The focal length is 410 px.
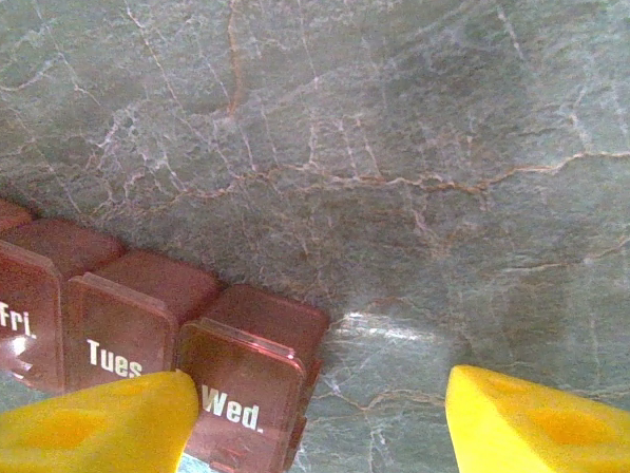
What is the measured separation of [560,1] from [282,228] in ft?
0.222

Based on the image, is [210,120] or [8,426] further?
[210,120]

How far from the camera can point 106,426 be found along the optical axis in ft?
0.217

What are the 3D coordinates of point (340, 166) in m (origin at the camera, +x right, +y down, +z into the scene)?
(0.005, -0.015, 0.087)

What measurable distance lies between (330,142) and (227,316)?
1.69 inches

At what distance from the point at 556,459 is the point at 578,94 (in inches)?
2.32

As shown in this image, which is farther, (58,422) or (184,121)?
(184,121)

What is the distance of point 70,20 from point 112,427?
3.46 inches

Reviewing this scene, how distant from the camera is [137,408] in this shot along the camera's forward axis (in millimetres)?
71

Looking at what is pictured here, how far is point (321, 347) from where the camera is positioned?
10.5cm

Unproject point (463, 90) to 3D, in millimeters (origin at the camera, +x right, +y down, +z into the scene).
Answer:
(28, -27, 76)

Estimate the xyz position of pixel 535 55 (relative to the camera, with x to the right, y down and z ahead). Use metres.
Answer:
(0.039, -0.032, 0.071)

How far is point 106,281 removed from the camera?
0.295ft

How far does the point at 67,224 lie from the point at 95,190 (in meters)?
0.013

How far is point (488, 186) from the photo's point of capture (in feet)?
0.264

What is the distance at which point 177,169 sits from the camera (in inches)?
3.88

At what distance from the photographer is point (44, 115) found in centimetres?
10.4

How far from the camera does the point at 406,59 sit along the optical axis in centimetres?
7.7

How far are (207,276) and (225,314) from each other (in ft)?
0.057

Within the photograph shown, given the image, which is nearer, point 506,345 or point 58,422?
point 58,422

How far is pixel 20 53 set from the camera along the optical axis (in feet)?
0.327
